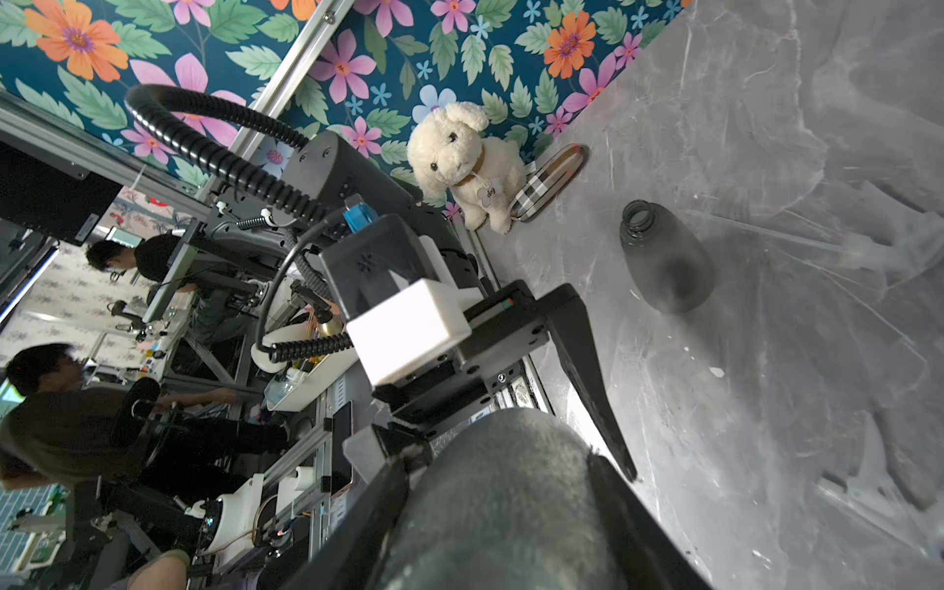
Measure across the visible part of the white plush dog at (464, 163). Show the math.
True size: about 20.7 cm
Edge pixels: (424, 119), (509, 211)
Size in the image = sqrt((509 - 424)^2 + (211 - 119)^2) = 125 px
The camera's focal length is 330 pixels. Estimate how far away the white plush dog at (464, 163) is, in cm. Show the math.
Distance from the camera = focal length * true size / size in the image = 330 * 20.7 / 125 = 54.6 cm
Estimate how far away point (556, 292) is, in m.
0.165
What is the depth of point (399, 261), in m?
0.110
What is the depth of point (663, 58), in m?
0.559
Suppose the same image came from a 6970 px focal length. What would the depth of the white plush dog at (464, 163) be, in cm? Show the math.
Distance from the camera = focal length * true size / size in the image = 6970 * 20.7 / 125 = 1154.2 cm
